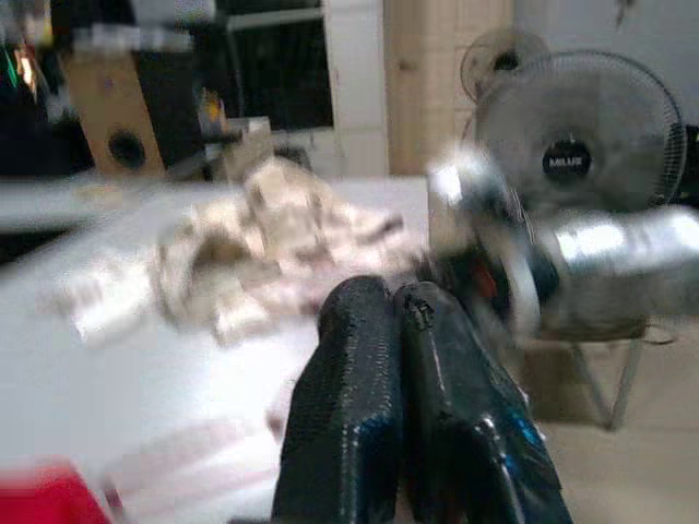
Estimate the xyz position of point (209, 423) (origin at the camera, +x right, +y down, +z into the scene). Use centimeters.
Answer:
(-13.9, 15.2, 41.9)

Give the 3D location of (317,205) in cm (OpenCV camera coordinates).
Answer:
(-6.3, -9.3, 73.2)

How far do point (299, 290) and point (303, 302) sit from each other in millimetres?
25

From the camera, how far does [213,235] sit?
2.148 feet

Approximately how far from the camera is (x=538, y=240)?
0.874 ft

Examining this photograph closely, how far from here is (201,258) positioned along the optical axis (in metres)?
0.651

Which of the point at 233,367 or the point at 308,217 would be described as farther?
the point at 308,217

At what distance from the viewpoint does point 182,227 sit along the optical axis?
2.268 ft

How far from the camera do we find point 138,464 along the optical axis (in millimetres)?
385

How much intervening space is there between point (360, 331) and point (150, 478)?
0.387 m

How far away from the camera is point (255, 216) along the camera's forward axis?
777 mm

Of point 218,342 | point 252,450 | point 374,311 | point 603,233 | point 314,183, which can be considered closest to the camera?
point 374,311

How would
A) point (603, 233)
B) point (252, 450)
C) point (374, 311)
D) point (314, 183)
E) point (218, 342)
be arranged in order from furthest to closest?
point (314, 183) > point (218, 342) > point (252, 450) > point (603, 233) > point (374, 311)

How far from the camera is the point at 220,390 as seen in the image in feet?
1.501

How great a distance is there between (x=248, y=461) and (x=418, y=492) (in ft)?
1.175

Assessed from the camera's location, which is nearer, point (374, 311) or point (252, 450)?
point (374, 311)

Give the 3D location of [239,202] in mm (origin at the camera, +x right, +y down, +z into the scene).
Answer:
(-215, -111, 824)

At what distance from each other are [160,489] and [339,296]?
367 mm

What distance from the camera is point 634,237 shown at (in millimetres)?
283

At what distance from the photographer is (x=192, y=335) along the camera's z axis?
55.0 cm

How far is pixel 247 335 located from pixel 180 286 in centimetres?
13.4

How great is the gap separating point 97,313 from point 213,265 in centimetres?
16.8
